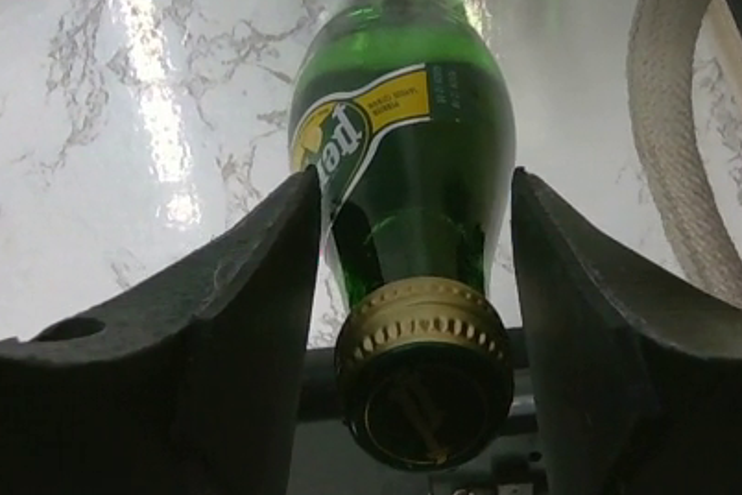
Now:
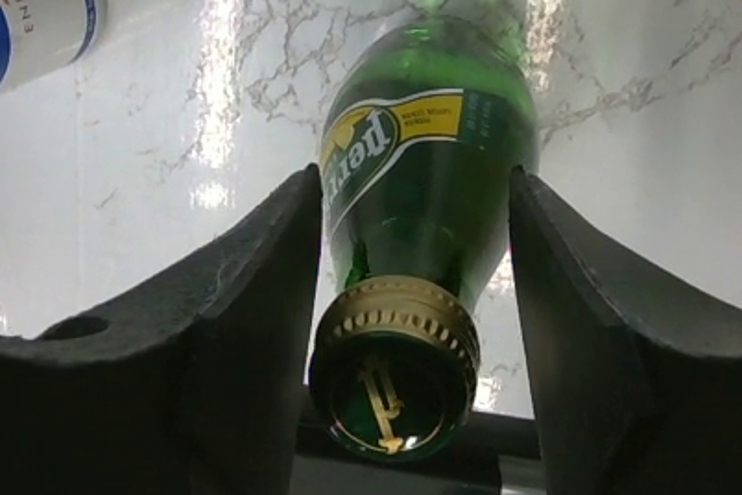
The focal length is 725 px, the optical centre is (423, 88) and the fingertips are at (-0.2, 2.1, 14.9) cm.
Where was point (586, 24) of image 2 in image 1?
out of view
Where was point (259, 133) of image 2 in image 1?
[135, 109]
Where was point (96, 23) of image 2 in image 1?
out of view
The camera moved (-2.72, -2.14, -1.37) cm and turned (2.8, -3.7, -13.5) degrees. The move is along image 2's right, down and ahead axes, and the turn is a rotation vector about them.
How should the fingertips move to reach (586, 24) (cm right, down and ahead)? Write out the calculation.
In image 1: out of view, so can't triangulate
Estimated depth: about 28.3 cm
Right of the camera = (x - centre x) * depth / focal length = (586 - 423) * 28.3 / 725 = 6.4 cm
Down from the camera = (y - centre y) * depth / focal length = (24 - 88) * 28.3 / 725 = -2.5 cm
Offset = (right, down, depth) - fingertips = (6.4, -2.5, 28.3) - (-0.2, 2.1, 14.9) = (6.6, -4.6, 13.4) cm
Would closing now pinch that exact spot? no
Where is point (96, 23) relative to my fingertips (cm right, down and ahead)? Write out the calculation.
In image 1: out of view, so can't triangulate
Estimated depth: about 28.8 cm
Right of the camera = (x - centre x) * depth / focal length = (96 - 423) * 28.8 / 725 = -13.0 cm
Down from the camera = (y - centre y) * depth / focal length = (23 - 88) * 28.8 / 725 = -2.6 cm
Offset = (right, down, depth) - fingertips = (-13.0, -2.6, 28.8) - (-0.2, 2.1, 14.9) = (-12.8, -4.7, 13.9) cm
Would closing now pinch that exact spot? no
